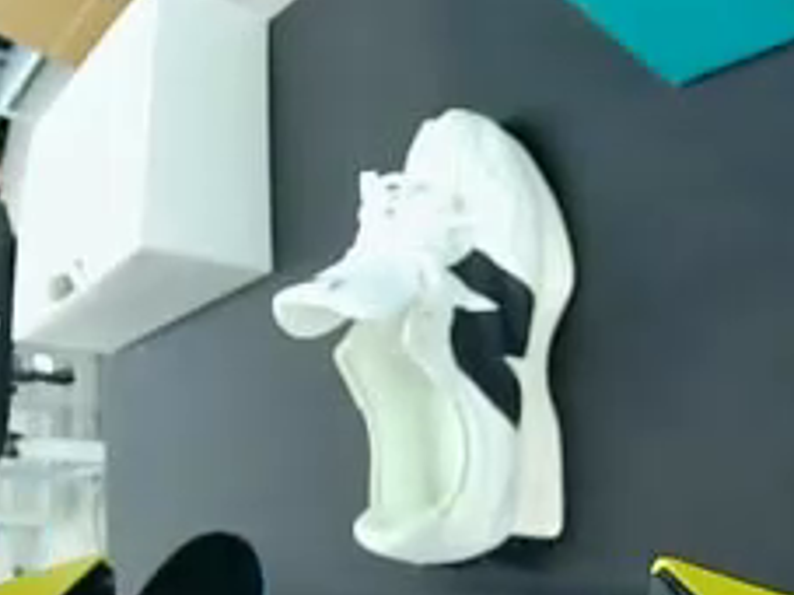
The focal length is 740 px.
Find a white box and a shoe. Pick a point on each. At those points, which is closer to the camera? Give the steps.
White box: pixel (145, 218), depth ~ 60.0 cm
Shoe: pixel (456, 281), depth ~ 42.1 cm
Depths: 42.1 < 60.0
Closer: shoe
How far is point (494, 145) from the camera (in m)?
0.465
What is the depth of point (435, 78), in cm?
57.2
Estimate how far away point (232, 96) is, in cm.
70.7
